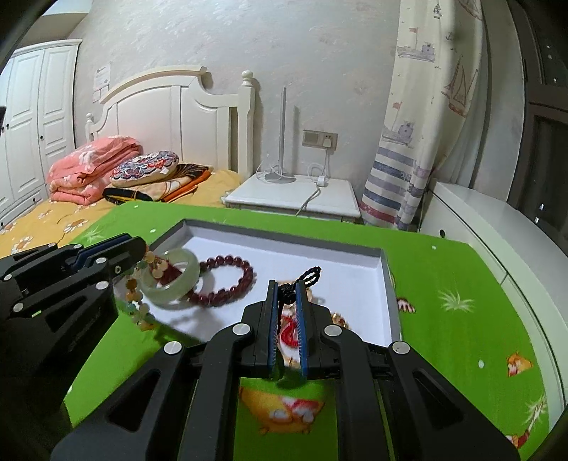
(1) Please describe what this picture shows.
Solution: A black robotic gripper is positioned over a green patterned tablecloth bearing a shallow tray with beads and a pale ring, in a bedroom with a white headboard, folded bedding and a patterned curtain.
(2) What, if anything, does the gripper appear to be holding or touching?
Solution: The gripper appears to be holding a thin, dark object with a looped, twisted end.
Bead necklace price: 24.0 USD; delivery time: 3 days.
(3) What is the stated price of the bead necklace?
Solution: 24.0 USD
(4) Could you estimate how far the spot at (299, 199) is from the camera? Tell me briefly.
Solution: Estimated at 835 millimeters.
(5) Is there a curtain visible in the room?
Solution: Yes, a patterned curtain hangs in the background.
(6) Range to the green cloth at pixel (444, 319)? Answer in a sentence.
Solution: Its depth is about 195 millimeters.
